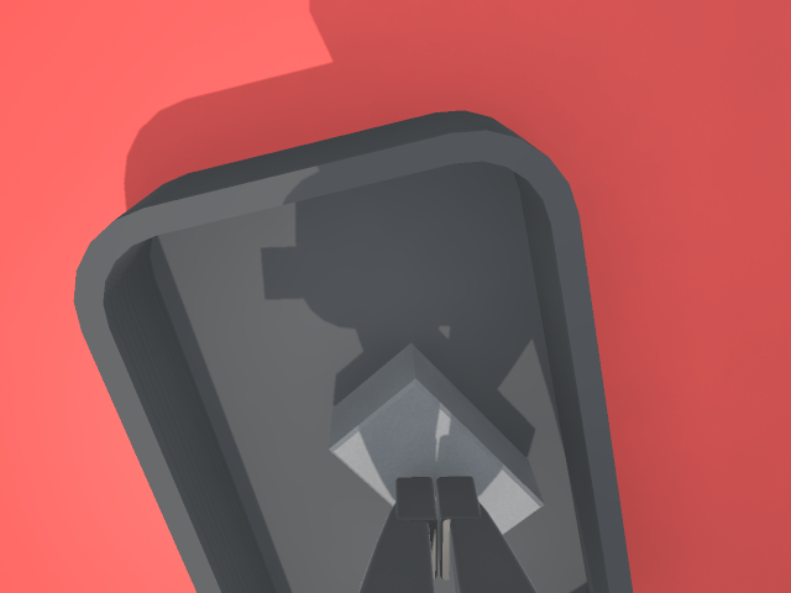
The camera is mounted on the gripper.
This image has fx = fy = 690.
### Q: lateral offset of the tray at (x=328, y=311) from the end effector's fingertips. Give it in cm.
left: 2.8

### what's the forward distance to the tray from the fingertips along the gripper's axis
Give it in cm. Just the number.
2.5

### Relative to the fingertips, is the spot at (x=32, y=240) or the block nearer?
block

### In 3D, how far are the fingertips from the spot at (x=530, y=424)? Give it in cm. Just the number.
4.1

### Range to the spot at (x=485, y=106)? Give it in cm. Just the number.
17.2

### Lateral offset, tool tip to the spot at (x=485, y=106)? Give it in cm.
right: 1.2

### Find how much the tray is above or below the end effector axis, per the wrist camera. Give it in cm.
up: 4.4

